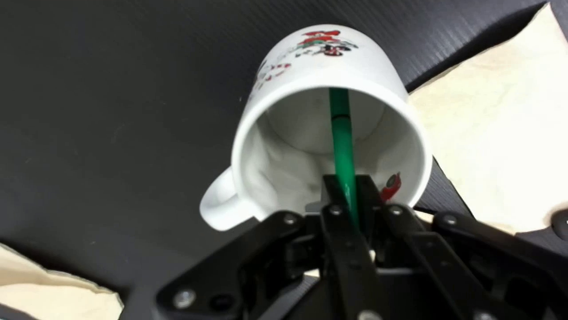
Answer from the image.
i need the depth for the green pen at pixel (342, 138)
Close to 175 millimetres.

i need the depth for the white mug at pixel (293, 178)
Close to 210 millimetres.

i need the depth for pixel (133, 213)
Close to 308 millimetres.

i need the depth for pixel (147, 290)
Close to 366 millimetres.

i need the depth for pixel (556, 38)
Close to 204 millimetres.

